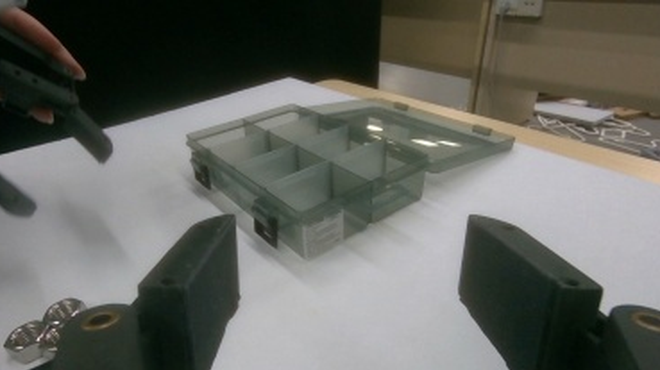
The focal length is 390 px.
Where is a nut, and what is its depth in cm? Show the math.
Location: (22, 342)
Edge pixels: (21, 362), (27, 323)
Size in pixels = √((27 - 21)² + (362 - 323)²) = 39 px
Real size ≈ 2.1 cm
Distance = focal length × real size / size in pixels = 390 × 2.1 / 39 = 21.0 cm
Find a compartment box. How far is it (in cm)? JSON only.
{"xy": [321, 167], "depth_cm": 30.6}
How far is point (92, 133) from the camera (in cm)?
28.8
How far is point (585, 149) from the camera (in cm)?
43.4
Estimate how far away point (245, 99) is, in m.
0.59
